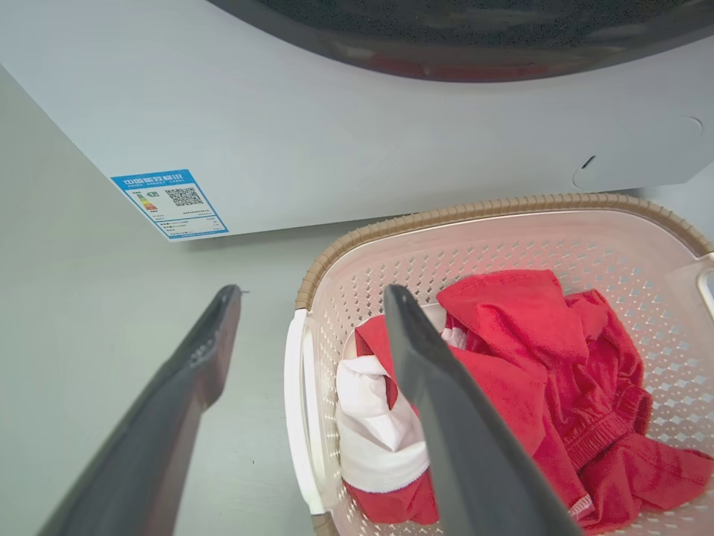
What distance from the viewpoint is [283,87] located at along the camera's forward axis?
25.3 centimetres

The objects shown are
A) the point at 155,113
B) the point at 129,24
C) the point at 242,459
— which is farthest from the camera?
the point at 242,459

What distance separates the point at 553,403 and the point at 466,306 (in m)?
0.101

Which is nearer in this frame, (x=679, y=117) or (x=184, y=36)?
(x=184, y=36)

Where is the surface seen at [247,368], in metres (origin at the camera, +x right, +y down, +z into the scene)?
(-0.115, 0.106, 0.368)

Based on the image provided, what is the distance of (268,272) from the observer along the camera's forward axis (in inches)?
16.41

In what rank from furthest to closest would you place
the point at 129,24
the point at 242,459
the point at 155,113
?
the point at 242,459
the point at 155,113
the point at 129,24

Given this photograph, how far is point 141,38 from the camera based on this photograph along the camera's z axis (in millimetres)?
205

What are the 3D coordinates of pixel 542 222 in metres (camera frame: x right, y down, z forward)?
(0.139, -0.034, 0.291)

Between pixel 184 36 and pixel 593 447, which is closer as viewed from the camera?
pixel 184 36

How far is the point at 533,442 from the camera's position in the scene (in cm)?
24.7

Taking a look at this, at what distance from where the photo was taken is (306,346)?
0.238 meters

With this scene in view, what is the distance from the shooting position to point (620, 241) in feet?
0.987

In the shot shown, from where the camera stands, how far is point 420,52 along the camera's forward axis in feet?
0.668

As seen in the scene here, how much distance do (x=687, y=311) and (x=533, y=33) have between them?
0.757 feet

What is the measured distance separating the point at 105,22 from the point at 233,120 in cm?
9.9

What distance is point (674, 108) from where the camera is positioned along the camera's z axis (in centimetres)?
32.5

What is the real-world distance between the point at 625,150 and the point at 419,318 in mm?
382

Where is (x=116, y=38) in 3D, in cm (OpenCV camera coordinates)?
(-14.3, -13.9, 20.1)

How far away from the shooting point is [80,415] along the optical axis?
1.093 feet

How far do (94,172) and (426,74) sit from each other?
1.538 ft

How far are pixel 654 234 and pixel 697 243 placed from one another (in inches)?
0.97
